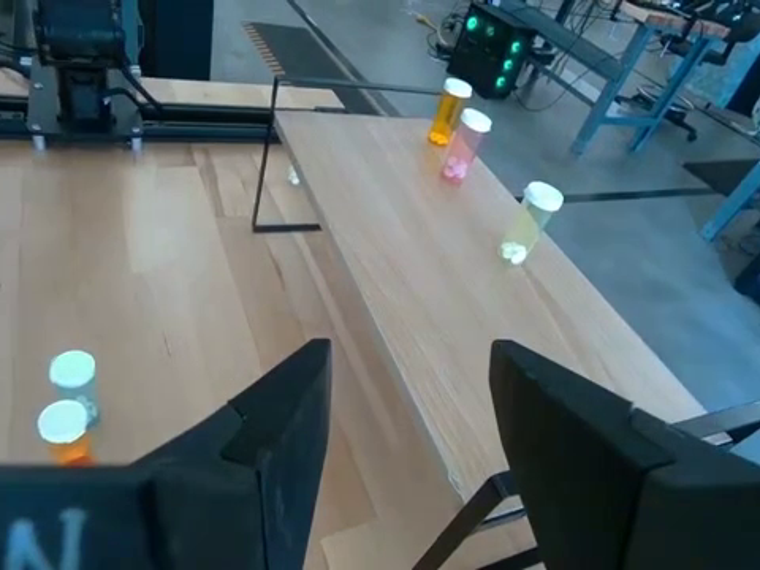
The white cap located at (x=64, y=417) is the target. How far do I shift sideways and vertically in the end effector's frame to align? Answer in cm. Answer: The sideways and vertical offset from the gripper's axis to the white cap located at (x=64, y=417) is 19.3 cm left and 13.2 cm down.
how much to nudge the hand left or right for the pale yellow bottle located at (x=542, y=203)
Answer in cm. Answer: To be in line with the pale yellow bottle located at (x=542, y=203), the fingertips should slide 11.9 cm right.
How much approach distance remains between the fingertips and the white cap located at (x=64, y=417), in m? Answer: Ignoring sideways offset, the white cap located at (x=64, y=417) is ahead of the fingertips along the gripper's pointing direction by 0.164 m.
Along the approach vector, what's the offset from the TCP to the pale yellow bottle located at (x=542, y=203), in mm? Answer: The along-axis distance from the fingertips to the pale yellow bottle located at (x=542, y=203) works out to 259 mm.
